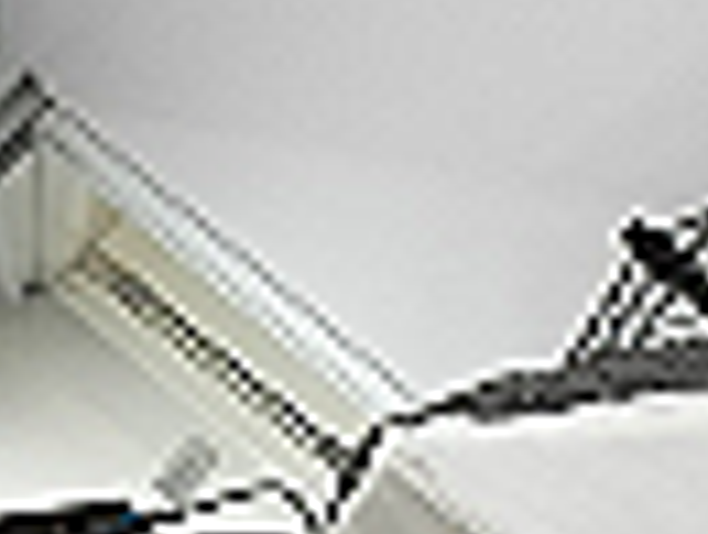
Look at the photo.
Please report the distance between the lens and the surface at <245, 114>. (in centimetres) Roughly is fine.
roughly 119 centimetres
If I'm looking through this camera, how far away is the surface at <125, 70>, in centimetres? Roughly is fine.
roughly 132 centimetres
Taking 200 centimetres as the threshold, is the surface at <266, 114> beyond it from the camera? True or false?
false
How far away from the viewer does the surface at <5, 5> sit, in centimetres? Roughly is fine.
roughly 140 centimetres
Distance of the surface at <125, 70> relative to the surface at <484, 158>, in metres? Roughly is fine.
roughly 0.59 metres
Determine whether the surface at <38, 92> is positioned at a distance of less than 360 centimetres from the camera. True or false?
true
